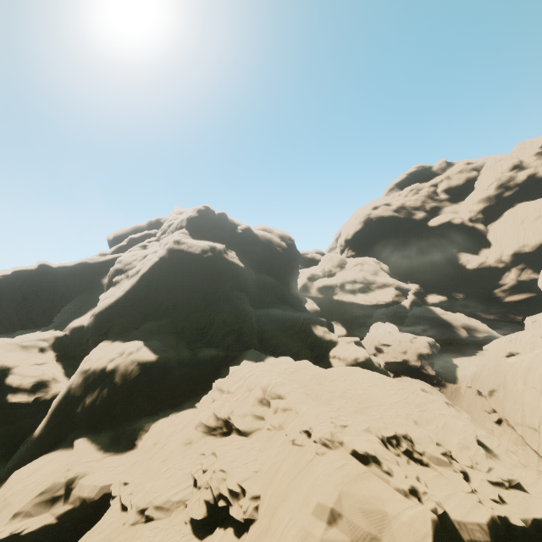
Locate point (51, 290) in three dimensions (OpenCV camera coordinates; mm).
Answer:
(-40369, 3656, 49781)

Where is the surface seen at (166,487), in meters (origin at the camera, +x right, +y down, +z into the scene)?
(-6.76, 13.99, 17.52)

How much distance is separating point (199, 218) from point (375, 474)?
51.8 m

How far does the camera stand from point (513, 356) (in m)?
48.5

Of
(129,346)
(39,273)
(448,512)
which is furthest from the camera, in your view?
(39,273)

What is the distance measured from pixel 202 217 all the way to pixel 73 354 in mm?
33669

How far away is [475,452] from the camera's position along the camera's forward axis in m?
20.9

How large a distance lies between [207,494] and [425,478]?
1350 centimetres

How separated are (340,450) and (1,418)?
33.9 metres

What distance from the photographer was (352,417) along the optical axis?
20.8 metres

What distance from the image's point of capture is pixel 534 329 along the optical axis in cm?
5928

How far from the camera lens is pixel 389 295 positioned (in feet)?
249

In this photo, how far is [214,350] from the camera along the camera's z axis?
36875 mm

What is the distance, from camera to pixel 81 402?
27328mm

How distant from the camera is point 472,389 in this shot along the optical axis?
44219mm

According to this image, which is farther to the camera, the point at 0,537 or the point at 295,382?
the point at 295,382

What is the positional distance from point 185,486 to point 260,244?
53219 millimetres

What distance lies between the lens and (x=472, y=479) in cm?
1838

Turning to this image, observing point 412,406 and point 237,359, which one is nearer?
point 412,406

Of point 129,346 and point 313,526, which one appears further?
point 129,346

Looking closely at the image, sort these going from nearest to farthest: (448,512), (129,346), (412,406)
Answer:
(448,512)
(412,406)
(129,346)

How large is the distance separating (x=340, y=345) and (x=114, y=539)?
3663 centimetres

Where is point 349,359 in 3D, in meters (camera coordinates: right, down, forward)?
(12.01, 13.57, 41.56)
